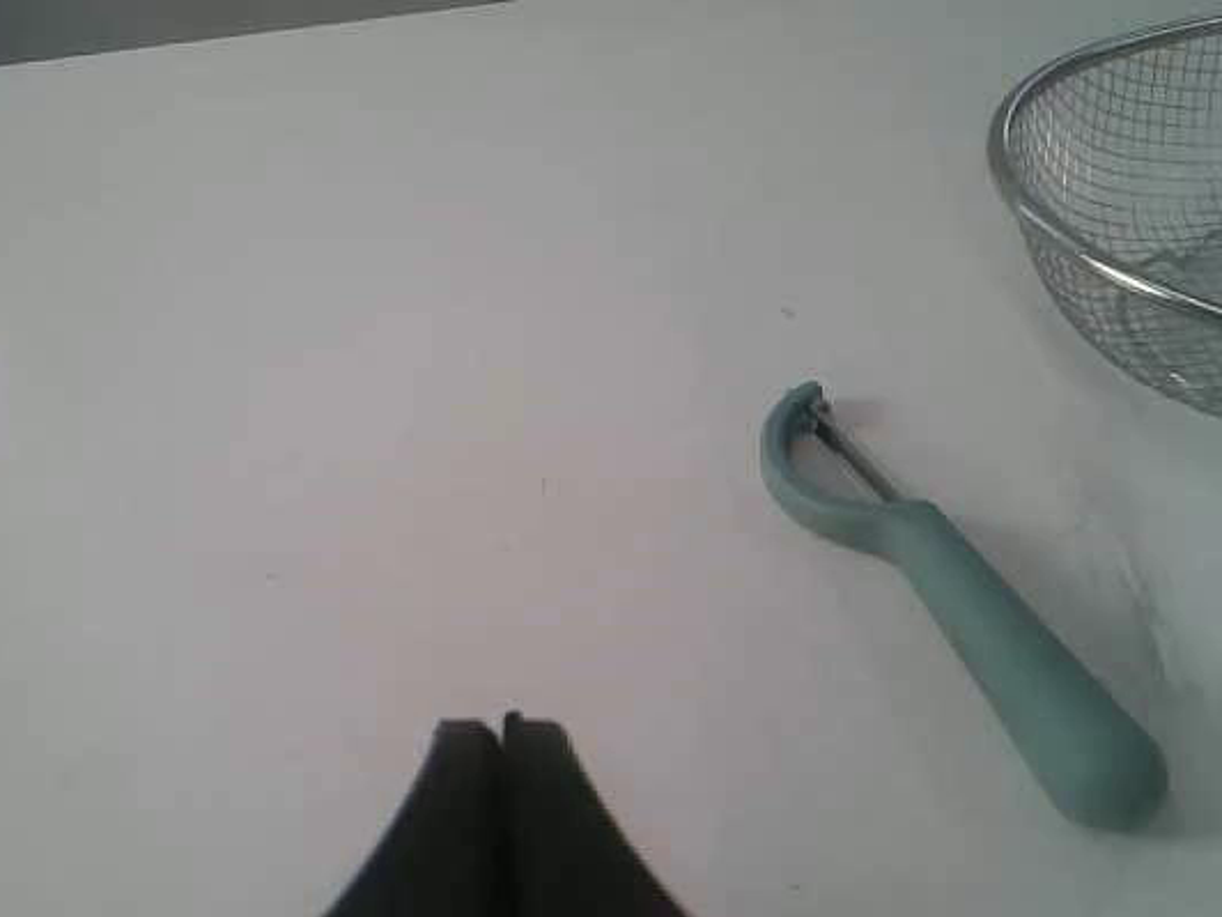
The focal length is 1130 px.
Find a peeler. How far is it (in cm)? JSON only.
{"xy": [1096, 764], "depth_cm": 24.3}
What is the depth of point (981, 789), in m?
0.256
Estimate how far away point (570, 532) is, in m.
0.331
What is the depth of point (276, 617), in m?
0.316
